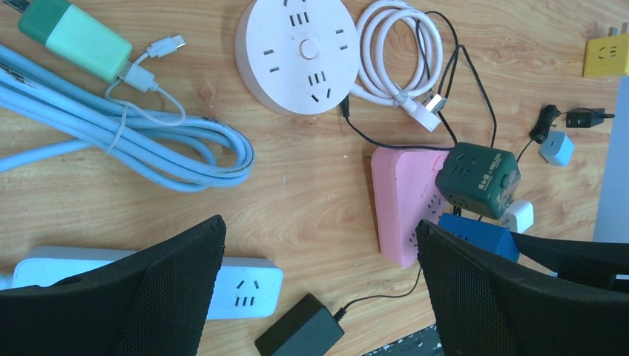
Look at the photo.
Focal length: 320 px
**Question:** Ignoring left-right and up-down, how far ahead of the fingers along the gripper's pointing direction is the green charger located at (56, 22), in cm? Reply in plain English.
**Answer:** Estimated 8.3 centimetres.

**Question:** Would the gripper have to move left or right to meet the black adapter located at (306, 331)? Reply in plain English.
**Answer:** The answer is left.

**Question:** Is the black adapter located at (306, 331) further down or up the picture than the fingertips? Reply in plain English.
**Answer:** The black adapter located at (306, 331) is further down in the picture.

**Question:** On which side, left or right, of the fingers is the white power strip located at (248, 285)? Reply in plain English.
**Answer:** The answer is left.

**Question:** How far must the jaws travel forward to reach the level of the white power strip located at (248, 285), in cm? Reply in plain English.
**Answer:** The white power strip located at (248, 285) is 1.8 centimetres ahead.

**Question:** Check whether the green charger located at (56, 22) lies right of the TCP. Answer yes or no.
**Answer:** No

